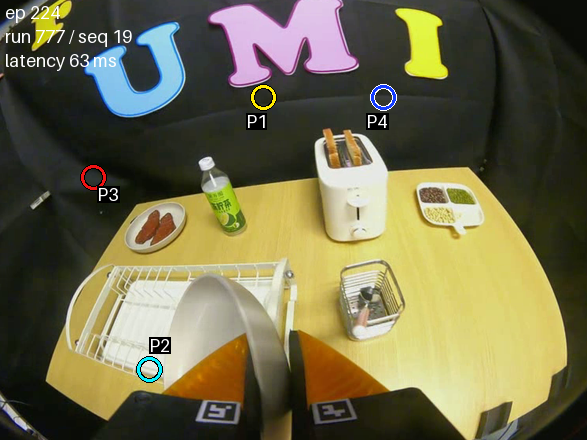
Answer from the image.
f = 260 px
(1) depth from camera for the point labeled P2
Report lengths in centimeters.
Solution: 32.3 cm
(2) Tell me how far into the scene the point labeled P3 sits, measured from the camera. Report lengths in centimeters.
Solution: 67.8 cm
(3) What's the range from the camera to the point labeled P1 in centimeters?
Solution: 59.9 cm
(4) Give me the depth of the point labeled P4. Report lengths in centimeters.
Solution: 62.8 cm
